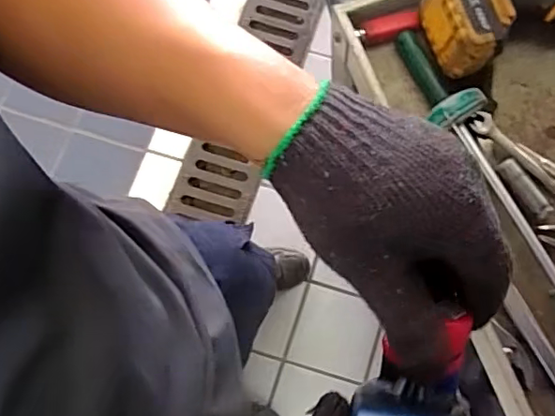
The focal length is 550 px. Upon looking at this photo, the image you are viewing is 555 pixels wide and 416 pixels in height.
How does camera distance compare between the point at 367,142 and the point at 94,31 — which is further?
the point at 94,31

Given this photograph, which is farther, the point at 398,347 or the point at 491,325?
the point at 491,325

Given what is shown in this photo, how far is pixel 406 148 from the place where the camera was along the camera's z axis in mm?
255

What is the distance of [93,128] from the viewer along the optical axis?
5.072 ft

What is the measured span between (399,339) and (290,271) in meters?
1.155

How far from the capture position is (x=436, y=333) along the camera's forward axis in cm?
24.7

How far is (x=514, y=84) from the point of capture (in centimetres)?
68.1

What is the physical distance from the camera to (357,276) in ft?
0.845

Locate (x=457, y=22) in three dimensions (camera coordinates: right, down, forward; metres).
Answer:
(0.205, -0.210, 0.610)

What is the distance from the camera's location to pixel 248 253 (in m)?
0.752

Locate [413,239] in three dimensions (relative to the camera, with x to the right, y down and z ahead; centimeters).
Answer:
(6.3, 1.5, 24.8)

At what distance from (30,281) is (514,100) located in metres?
0.605

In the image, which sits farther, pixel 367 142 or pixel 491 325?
pixel 491 325

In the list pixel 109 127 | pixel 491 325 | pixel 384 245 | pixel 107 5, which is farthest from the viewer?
pixel 109 127

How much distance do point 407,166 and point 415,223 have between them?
2.7 centimetres

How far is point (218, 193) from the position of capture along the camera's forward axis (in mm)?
1503

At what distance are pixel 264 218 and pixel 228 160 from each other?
19.7cm

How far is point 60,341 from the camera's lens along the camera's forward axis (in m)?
0.289

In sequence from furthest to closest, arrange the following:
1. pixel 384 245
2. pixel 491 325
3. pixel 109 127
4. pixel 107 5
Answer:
pixel 109 127, pixel 491 325, pixel 107 5, pixel 384 245

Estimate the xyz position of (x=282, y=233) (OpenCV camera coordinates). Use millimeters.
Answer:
(18, 66, 1405)

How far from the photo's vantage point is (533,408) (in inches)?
21.81

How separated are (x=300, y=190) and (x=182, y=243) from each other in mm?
339

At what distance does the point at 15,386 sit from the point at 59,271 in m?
0.060
